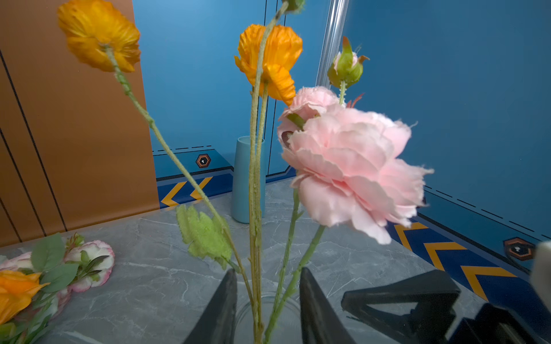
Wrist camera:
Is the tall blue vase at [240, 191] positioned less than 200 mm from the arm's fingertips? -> no
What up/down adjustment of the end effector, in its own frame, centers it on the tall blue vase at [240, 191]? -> down: 188 mm
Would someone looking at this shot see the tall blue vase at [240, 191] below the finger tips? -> no
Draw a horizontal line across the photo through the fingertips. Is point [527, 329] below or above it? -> below
